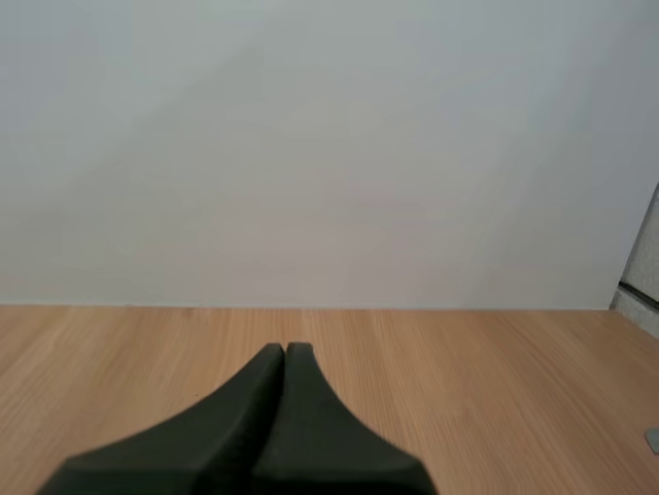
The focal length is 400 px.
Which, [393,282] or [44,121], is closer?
[44,121]

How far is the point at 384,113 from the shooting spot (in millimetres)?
403

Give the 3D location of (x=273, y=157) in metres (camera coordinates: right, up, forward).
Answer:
(-0.061, 0.097, 0.413)

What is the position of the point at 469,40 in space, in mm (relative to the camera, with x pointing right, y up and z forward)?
(132, 203, 382)

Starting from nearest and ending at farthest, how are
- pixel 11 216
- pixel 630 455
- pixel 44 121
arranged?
pixel 630 455
pixel 44 121
pixel 11 216

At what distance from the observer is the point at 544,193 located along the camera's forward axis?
45.5cm

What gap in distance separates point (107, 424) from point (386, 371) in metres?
0.248

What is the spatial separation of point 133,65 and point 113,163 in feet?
0.320

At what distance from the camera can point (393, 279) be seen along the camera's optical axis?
487 millimetres

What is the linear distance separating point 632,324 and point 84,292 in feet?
2.240

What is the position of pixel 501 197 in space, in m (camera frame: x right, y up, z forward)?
(0.193, 0.062, 0.452)

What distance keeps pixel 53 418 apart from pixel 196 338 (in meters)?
0.139

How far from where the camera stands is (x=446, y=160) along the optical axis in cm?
42.9

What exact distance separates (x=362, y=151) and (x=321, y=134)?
46mm

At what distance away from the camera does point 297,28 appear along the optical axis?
0.365m

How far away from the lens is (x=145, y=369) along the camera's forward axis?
14.74 inches

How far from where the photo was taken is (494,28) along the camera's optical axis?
1.243ft

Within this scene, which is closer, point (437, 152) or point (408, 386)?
point (408, 386)

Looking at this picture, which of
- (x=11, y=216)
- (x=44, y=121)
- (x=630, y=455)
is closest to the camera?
(x=630, y=455)

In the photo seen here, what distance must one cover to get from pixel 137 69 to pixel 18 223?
0.213 m

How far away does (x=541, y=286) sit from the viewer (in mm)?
510

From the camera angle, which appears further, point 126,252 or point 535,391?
point 126,252

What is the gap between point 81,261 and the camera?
1.455 feet
